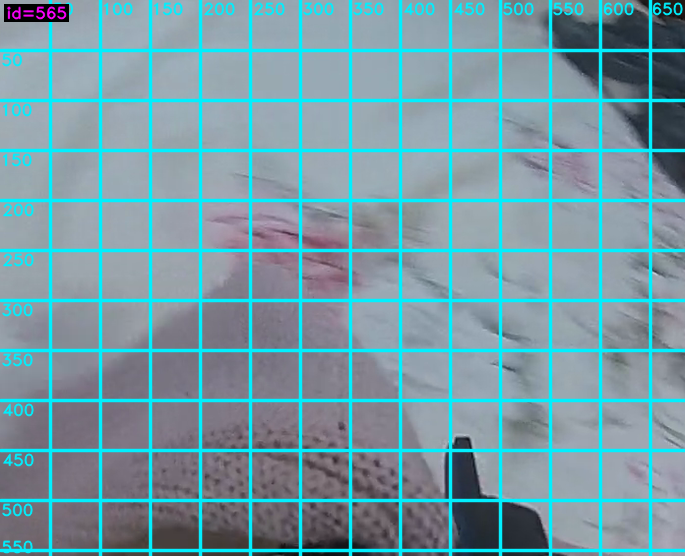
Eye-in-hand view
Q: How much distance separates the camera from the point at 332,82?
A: 50.5 cm
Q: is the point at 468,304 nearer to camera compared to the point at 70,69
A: No
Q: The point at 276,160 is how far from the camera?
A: 40.5 cm
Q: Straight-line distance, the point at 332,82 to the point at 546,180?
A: 24.8 cm
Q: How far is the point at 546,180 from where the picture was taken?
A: 59.8 cm
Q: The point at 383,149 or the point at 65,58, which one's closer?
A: The point at 65,58
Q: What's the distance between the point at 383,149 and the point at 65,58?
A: 25.4 cm
